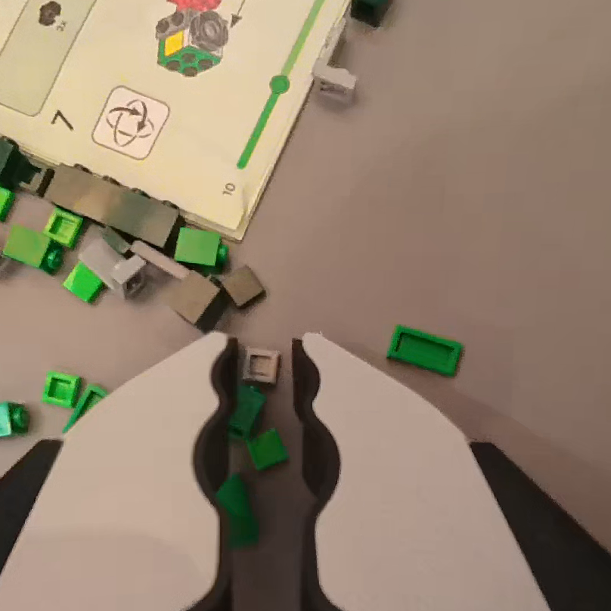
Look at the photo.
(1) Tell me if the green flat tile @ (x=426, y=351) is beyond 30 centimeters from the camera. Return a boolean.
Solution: False
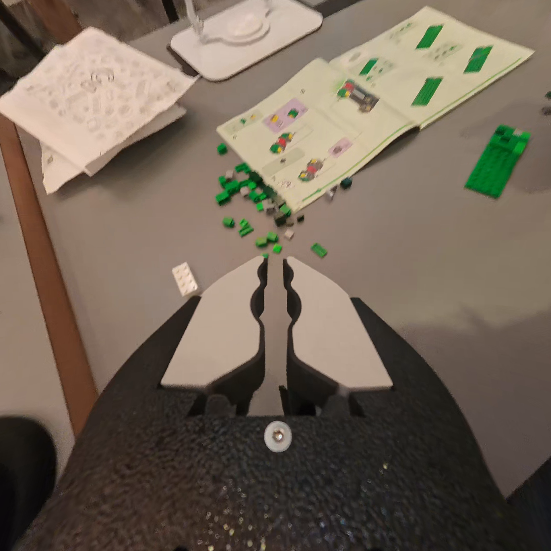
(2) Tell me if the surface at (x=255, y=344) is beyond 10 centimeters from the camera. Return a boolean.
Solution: False
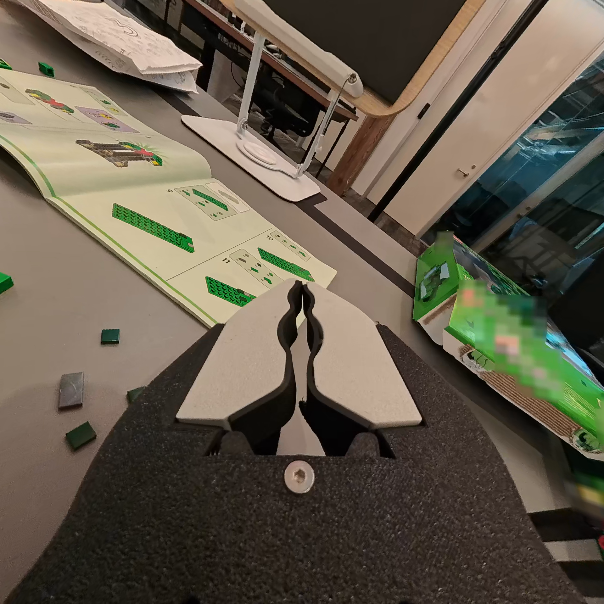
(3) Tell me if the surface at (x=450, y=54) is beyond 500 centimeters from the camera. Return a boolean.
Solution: False
